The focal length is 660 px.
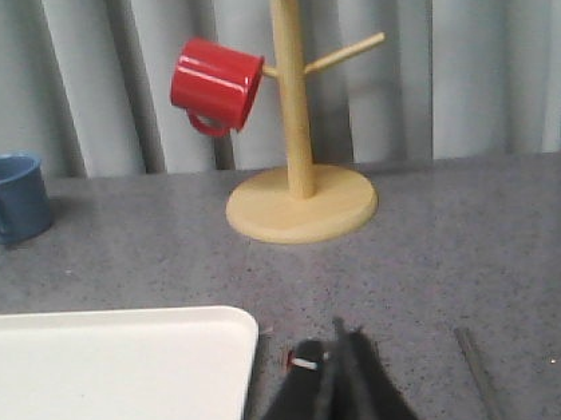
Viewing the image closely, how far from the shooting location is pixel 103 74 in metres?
0.718

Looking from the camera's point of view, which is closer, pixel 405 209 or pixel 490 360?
pixel 490 360

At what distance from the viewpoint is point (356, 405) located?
88mm

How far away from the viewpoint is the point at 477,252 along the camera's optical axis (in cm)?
54.8

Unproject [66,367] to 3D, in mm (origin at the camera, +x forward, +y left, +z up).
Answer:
(471, 148, -109)

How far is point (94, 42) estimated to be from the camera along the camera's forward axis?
2.302ft

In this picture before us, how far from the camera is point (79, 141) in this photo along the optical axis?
75.9cm

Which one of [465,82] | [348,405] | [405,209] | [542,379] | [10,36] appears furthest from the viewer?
[10,36]

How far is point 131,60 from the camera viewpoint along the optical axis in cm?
72.5

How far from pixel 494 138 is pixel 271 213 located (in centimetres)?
27.0

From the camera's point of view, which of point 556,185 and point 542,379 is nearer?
point 542,379

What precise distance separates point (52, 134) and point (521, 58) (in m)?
0.524

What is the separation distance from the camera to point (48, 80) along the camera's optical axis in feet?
2.480

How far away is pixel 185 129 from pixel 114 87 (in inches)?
3.39

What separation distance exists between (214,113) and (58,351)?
0.232 meters

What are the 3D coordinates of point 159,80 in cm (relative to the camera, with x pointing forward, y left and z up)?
(71.4, 12.8, 13.8)

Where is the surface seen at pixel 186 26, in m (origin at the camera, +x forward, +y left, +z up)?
(0.698, 0.097, 0.192)

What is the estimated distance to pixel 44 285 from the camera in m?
0.571

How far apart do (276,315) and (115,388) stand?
12.4 centimetres

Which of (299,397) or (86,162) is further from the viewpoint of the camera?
(86,162)

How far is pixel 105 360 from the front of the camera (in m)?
0.473

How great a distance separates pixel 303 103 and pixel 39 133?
13.42 inches

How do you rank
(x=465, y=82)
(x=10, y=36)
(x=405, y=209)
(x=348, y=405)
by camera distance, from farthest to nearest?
(x=10, y=36) > (x=465, y=82) > (x=405, y=209) > (x=348, y=405)
